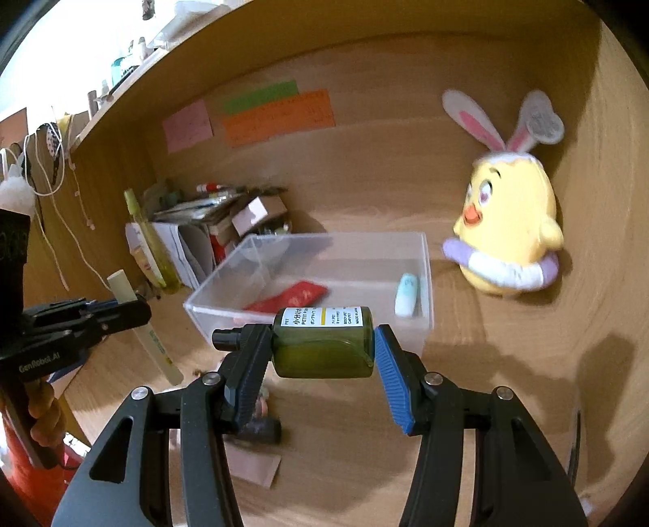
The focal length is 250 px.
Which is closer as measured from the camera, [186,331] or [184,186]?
[186,331]

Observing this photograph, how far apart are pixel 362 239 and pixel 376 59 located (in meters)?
0.271

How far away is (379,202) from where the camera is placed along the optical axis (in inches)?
15.46

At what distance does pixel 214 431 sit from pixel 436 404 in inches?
2.58

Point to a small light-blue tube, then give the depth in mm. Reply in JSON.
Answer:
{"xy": [407, 294], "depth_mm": 294}

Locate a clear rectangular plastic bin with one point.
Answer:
(422, 324)

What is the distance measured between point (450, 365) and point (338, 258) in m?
0.203

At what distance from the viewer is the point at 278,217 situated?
44.1cm

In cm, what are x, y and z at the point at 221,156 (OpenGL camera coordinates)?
(-19.4, 22.2, -42.9)

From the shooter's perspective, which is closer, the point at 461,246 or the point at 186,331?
the point at 461,246

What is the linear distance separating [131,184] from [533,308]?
787mm

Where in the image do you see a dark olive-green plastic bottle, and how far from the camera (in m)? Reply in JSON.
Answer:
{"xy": [325, 345], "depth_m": 0.118}

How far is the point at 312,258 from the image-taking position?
1.186ft

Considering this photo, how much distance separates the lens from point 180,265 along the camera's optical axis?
15.79 inches

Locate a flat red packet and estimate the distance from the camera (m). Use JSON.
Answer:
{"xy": [294, 298], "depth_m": 0.337}

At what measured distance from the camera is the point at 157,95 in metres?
0.295

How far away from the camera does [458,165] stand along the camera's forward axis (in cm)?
31.2

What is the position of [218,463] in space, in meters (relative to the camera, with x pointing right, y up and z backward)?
(-0.025, -0.048, -0.045)

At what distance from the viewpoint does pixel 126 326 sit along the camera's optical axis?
133 mm

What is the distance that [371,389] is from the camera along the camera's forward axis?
0.217m
